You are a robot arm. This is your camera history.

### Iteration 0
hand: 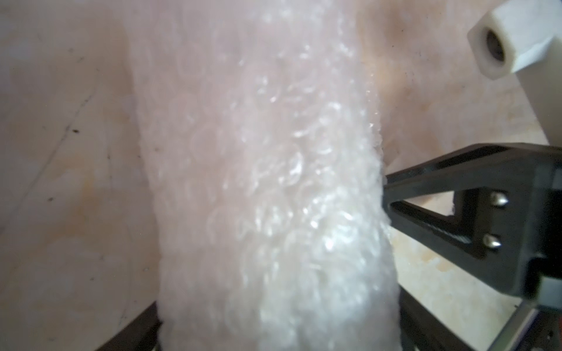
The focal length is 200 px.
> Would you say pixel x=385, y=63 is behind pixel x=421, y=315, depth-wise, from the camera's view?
Yes.
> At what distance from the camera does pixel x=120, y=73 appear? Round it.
Roughly 10 centimeters.

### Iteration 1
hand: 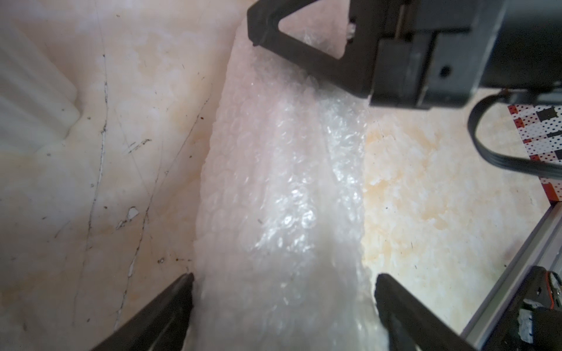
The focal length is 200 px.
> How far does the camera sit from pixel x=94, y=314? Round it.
Roughly 12 centimeters.
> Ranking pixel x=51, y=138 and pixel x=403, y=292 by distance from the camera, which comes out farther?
Pixel x=51, y=138.
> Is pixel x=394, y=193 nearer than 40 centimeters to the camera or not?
Yes.
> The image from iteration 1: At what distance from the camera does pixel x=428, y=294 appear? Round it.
Roughly 22 centimeters.

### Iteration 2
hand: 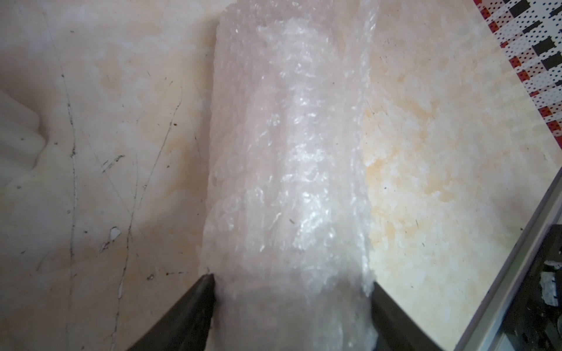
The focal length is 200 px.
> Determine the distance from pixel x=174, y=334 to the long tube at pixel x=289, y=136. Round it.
Roughly 8 centimeters.
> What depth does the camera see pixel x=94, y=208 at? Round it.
Roughly 13 centimeters.

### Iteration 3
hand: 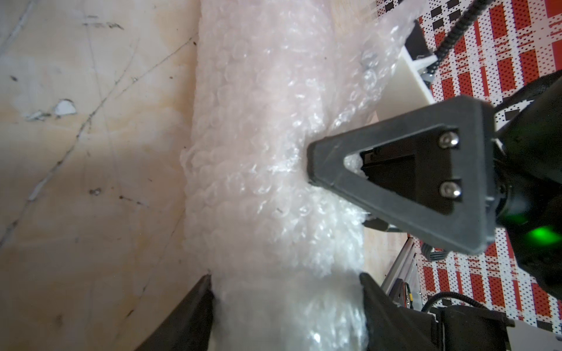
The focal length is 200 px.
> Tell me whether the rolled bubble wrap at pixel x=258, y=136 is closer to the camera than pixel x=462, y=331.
Yes.

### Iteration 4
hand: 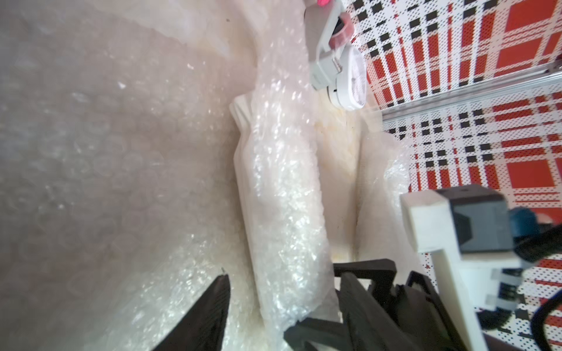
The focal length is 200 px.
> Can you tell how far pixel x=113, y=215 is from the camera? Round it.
Roughly 10 centimeters.
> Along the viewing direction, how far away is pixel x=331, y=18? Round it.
Roughly 27 centimeters.

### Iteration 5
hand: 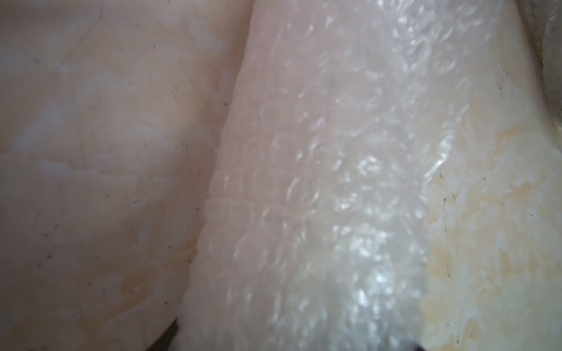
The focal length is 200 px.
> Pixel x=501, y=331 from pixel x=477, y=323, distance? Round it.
Roughly 3 centimeters.
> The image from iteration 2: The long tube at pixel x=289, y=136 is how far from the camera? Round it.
Roughly 9 centimeters.
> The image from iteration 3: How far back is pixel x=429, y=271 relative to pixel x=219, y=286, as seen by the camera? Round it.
Roughly 45 centimeters.
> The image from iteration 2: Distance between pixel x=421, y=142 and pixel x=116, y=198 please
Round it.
Roughly 30 centimeters.
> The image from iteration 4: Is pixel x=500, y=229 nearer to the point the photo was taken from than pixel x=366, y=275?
Yes.
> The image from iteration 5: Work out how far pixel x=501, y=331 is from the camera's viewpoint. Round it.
Roughly 16 centimeters.
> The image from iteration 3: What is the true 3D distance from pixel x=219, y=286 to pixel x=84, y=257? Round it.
Roughly 6 centimeters.
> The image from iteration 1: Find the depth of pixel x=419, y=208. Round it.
Roughly 24 centimeters.
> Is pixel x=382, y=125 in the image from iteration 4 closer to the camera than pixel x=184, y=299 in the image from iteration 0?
No.
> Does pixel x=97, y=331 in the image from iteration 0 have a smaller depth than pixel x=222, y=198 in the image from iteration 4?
Yes.
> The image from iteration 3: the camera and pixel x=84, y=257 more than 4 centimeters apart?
Yes.
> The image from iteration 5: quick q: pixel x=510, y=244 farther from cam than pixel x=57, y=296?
Yes.
